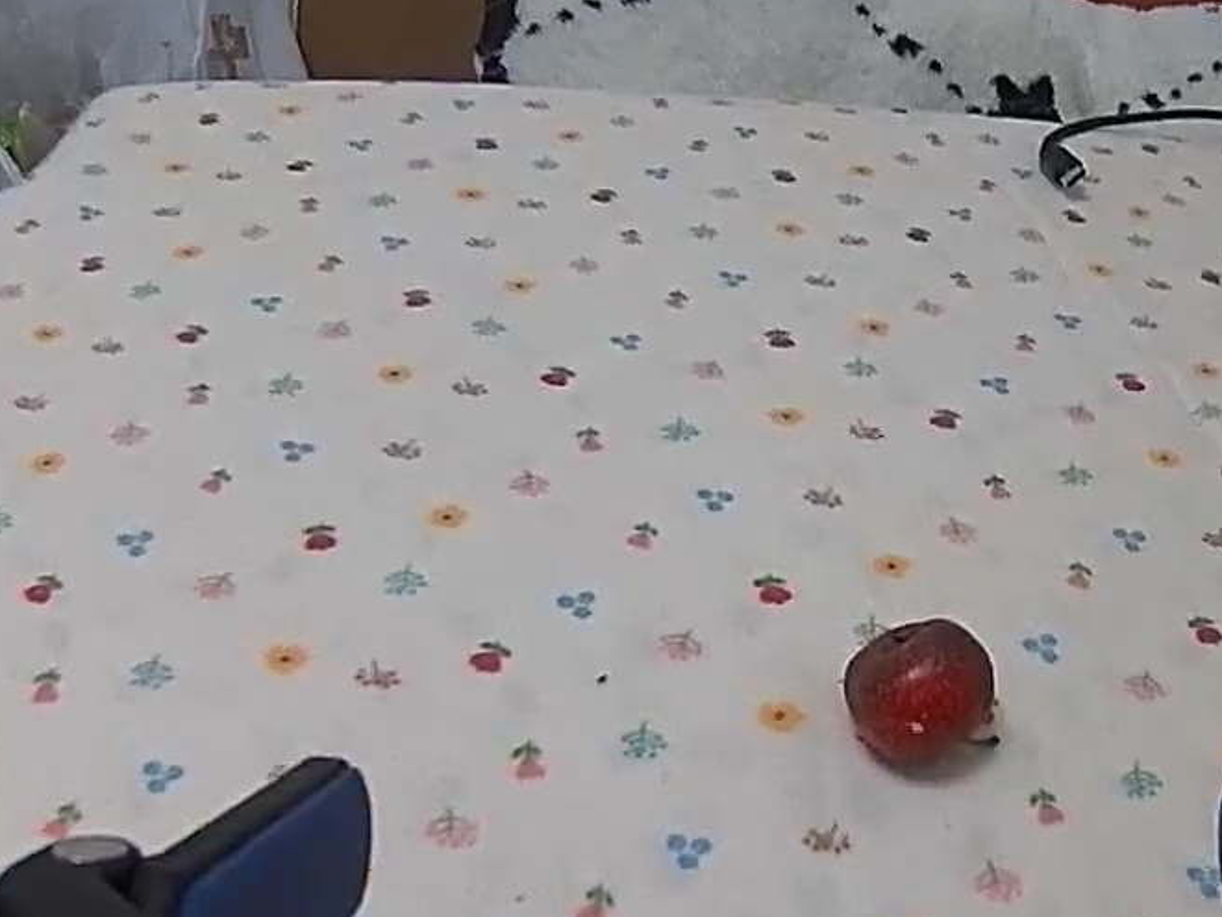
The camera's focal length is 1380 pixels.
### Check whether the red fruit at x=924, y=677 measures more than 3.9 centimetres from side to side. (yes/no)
no

